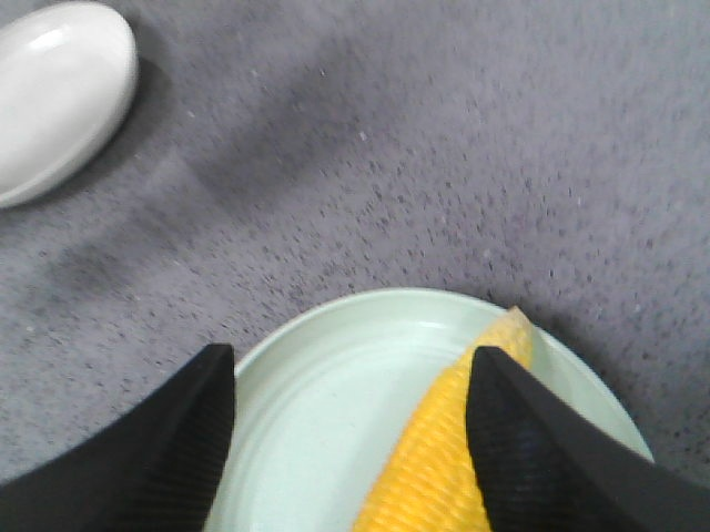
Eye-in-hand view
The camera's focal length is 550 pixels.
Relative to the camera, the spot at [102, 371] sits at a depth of 31.0 cm.
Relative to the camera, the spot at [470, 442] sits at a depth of 12.1 cm.
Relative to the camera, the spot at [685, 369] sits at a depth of 23.3 cm.
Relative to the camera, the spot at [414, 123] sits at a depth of 33.9 cm.
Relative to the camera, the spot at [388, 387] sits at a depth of 25.5 cm.
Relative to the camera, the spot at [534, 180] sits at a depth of 29.8 cm.
